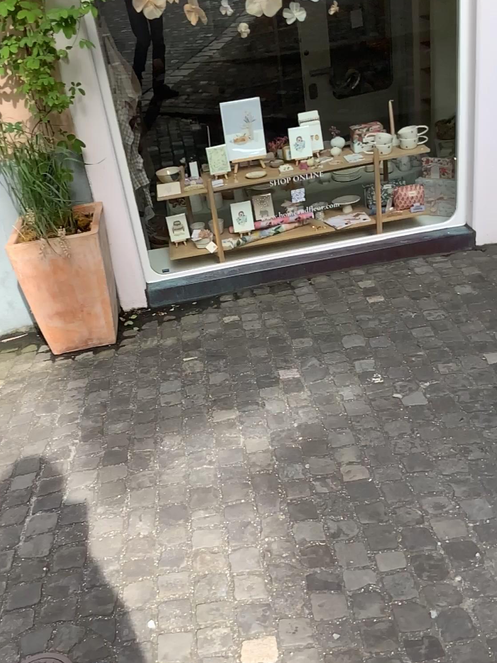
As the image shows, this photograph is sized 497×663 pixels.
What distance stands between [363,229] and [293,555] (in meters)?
2.44

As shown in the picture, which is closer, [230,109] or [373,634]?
[373,634]

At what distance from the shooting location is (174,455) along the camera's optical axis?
2560mm

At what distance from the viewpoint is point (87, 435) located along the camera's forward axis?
276cm

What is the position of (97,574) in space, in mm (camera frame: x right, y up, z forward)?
(-438, -707, 2042)

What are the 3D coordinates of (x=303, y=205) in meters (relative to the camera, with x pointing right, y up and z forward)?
(0.33, 0.76, 4.30)

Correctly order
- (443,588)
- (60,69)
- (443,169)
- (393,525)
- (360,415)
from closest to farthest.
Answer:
(443,588) < (393,525) < (360,415) < (60,69) < (443,169)

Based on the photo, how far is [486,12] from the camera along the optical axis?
336 cm

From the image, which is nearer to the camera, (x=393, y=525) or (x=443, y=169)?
(x=393, y=525)

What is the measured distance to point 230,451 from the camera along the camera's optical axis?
2.54 metres

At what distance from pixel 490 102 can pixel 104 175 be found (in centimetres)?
213

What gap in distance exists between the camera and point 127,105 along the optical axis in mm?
4636

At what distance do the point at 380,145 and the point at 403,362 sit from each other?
1.51 meters

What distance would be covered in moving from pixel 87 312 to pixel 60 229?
412mm

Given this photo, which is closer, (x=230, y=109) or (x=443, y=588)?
(x=443, y=588)

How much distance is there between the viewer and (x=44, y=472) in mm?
2575

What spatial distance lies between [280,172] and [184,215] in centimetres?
64

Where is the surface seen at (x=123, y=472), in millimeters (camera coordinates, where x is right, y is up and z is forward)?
(-443, -500, 2505)

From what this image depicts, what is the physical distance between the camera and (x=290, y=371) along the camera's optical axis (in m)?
3.02

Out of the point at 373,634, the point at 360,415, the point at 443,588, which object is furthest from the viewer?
the point at 360,415

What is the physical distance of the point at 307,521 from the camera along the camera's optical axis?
217cm

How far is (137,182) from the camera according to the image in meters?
4.54

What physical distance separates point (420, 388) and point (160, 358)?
3.91ft
